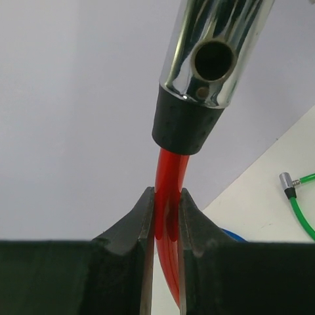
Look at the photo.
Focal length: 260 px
What's the depth to the chrome lock cylinder near (214,49) in centimeters? 6.8 centimeters
Does the chrome lock cylinder near (214,49) appear on the left or right relative to the tool tip? right
